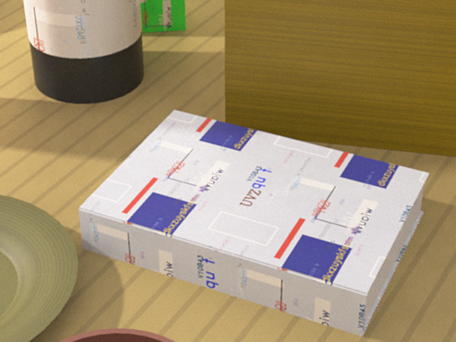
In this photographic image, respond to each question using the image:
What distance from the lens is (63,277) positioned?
0.57 metres

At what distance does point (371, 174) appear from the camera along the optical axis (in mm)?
622

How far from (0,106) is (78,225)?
167 mm

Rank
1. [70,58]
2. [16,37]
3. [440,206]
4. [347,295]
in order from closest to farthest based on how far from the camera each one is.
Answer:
[347,295] → [440,206] → [70,58] → [16,37]

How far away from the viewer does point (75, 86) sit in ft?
2.45

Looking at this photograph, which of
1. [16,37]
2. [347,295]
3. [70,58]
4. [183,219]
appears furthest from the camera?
[16,37]

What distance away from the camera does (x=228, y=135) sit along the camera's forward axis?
660 mm

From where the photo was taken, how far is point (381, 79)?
67.1 centimetres

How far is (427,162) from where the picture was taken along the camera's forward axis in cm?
69.0

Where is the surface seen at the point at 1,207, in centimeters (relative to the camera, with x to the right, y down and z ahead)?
(-14.5, 2.3, 62.5)

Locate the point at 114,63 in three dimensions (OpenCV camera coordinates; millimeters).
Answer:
(-86, -81, 744)

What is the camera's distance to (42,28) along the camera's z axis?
727 millimetres

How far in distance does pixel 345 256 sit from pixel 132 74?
0.918ft

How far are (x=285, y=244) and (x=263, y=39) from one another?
6.68 inches

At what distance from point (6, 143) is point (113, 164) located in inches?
3.35

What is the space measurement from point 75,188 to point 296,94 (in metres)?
0.17

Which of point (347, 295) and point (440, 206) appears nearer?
point (347, 295)

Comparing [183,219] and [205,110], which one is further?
[205,110]

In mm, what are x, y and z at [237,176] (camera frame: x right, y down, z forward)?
(6, 3, 621)

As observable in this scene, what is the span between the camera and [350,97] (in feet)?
2.25

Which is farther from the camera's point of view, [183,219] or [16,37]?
[16,37]

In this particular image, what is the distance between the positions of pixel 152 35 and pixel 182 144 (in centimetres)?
22.3

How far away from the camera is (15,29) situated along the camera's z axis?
85.8 centimetres
